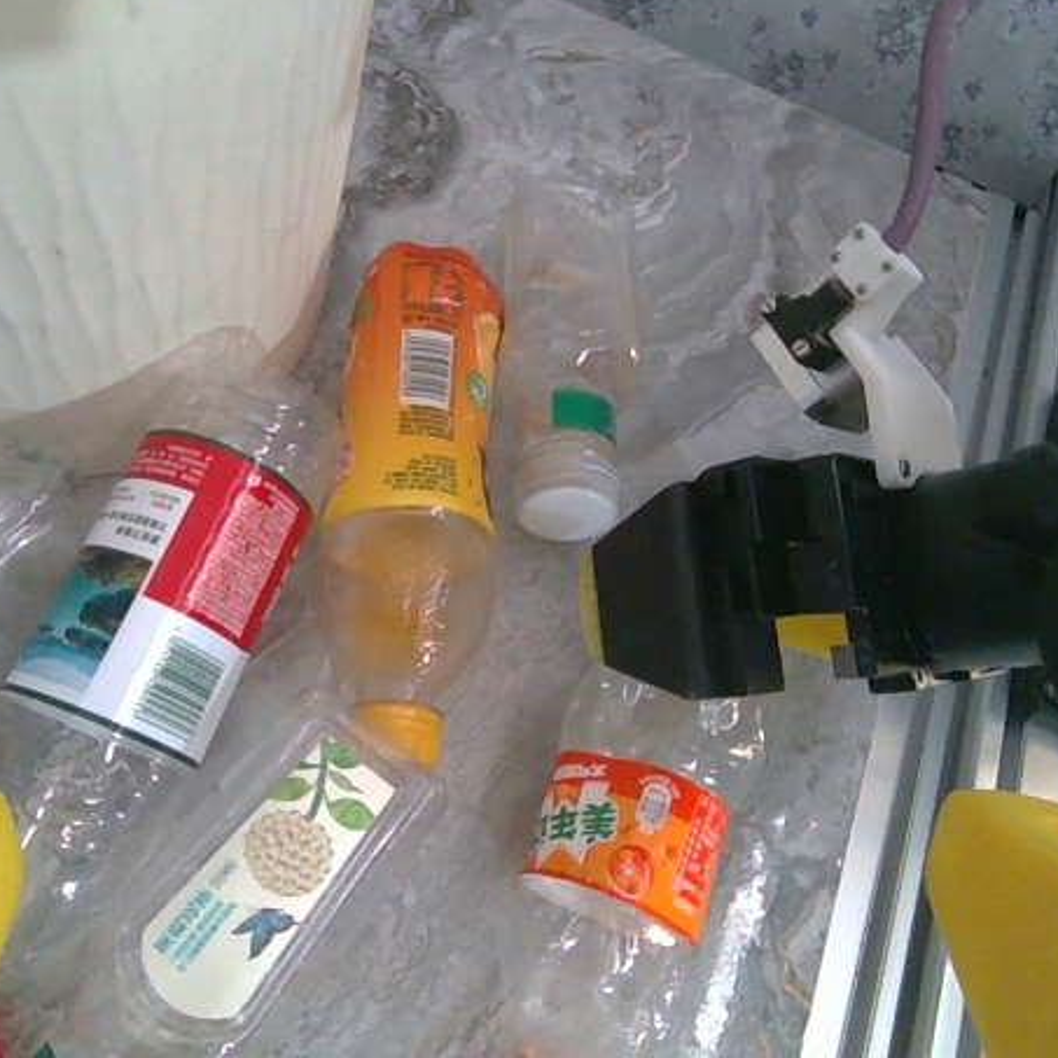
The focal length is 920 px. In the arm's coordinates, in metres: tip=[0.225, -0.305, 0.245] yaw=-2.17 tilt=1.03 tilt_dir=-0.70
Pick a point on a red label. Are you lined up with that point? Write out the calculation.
Red label: pixel (232, 545)
Where the gripper would land, going straight down: (361, 1005)
Gap right in the image ≈ -0.050 m
Gap up in the image ≈ 0.120 m
Image right, in the arm's axes = (cos(yaw), sin(yaw)) = (cos(-2.17), sin(-2.17)) = (-0.564, -0.826)
Image up, in the arm's axes = (-sin(yaw), cos(yaw)) = (0.826, -0.564)
Move = gap right × image right + gap up × image up = -0.050 × (-0.564, -0.826) + 0.120 × (0.826, -0.564) = (0.127, -0.026) m
Target = tip + move = (0.225, -0.305) + (0.127, -0.026) = (0.352, -0.331) m
Length of the move = √(0.127² + (-0.026)²) = 0.130 m
Lined up (within 0.02 m)? 0.130 ≥ 0.02, so no
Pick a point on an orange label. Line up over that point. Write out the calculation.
Orange label: pixel (631, 830)
Where the gripper would land, going straight down: (361, 1005)
Gap right in the image ≈ 0.074 m
Gap up in the image ≈ 0.043 m
Image right, in the arm's axes = (cos(yaw), sin(yaw)) = (cos(-2.17), sin(-2.17)) = (-0.564, -0.826)
Image up, in the arm's axes = (-sin(yaw), cos(yaw)) = (0.826, -0.564)
Move = gap right × image right + gap up × image up = 0.074 × (-0.564, -0.826) + 0.043 × (0.826, -0.564) = (-0.006, -0.085) m
Target = tip + move = (0.225, -0.305) + (-0.006, -0.085) = (0.219, -0.390) m
Length of the move = √((-0.006)² + (-0.085)²) = 0.085 m
Lined up already (within 0.02 m)? 0.085 ≥ 0.02, so no
